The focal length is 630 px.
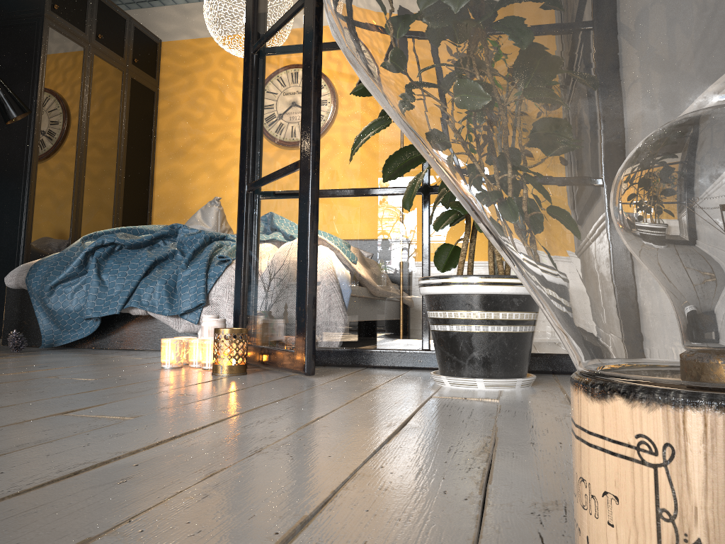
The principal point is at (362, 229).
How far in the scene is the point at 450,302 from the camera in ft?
5.46

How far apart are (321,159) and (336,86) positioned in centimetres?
29

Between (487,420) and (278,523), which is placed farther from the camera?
(487,420)

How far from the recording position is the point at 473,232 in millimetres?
1822

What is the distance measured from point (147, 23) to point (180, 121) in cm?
104

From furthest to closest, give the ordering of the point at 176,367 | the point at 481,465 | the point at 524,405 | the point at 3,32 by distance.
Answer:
the point at 3,32, the point at 176,367, the point at 524,405, the point at 481,465

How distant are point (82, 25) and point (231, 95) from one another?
1.30 metres

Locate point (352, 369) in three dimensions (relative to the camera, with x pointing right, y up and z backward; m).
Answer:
(-0.03, -0.48, -2.15)

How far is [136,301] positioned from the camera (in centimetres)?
285

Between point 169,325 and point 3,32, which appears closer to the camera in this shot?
point 169,325

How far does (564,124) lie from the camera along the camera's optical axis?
237 mm

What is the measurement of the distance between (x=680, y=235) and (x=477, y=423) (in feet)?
3.19

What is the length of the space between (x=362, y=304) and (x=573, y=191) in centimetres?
204

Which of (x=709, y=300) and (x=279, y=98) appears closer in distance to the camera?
(x=709, y=300)

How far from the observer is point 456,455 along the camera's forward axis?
0.86m

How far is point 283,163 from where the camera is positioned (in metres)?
2.11

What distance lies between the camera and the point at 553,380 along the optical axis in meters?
1.89

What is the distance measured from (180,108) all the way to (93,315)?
3.13 m

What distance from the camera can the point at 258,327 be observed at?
86.4 inches

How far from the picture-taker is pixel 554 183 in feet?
0.84

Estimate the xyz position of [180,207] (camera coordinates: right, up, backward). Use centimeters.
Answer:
(-159, 19, -547)

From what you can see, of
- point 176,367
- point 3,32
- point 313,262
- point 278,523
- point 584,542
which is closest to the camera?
point 584,542

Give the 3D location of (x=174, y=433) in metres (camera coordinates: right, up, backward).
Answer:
(-0.30, -0.32, -0.99)
